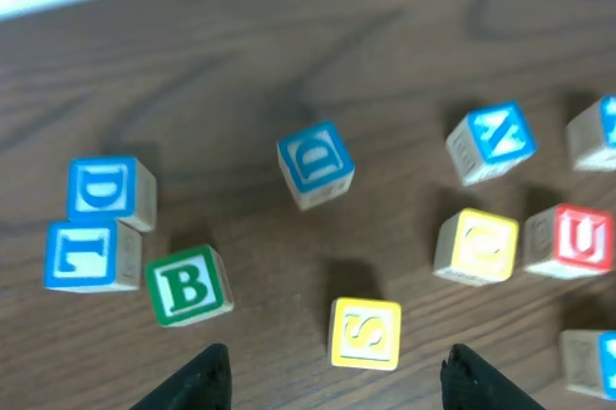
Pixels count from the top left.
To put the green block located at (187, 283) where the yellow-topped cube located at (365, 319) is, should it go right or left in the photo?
Right
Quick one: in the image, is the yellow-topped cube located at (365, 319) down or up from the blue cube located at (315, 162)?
Down
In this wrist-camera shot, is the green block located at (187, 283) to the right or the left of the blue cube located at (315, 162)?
Left
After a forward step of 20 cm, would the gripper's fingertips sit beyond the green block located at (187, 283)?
Yep
